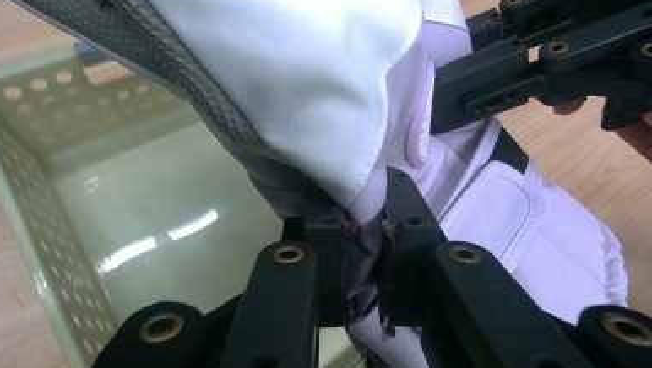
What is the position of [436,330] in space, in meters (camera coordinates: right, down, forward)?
(0.022, 0.029, 0.071)

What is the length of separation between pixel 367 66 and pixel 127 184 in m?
0.265

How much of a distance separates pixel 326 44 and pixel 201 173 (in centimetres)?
25.5

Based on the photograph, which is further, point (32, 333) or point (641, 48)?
point (32, 333)

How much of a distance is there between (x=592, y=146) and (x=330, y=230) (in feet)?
1.554

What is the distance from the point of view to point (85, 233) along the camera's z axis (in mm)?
261

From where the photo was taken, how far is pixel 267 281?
0.064m

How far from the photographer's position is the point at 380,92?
83 millimetres

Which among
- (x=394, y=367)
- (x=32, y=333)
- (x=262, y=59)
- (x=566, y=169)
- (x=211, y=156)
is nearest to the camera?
(x=262, y=59)

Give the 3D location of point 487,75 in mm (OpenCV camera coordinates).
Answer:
(53, -36, 121)

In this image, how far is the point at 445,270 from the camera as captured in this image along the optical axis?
0.216 feet

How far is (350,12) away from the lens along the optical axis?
0.089 meters

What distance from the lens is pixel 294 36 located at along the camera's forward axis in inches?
2.79

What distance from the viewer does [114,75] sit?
0.266 metres

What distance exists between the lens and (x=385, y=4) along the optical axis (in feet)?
0.311

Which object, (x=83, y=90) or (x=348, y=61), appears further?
(x=83, y=90)

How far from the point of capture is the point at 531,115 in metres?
0.430

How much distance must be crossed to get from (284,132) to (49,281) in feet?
0.565

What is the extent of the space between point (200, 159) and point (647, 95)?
0.934 ft

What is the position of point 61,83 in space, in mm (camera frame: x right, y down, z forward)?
(-180, -68, 245)

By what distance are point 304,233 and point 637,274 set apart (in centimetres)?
42.7

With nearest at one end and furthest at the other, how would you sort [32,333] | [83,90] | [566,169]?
[32,333] < [83,90] < [566,169]

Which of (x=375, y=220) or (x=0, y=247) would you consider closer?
(x=375, y=220)
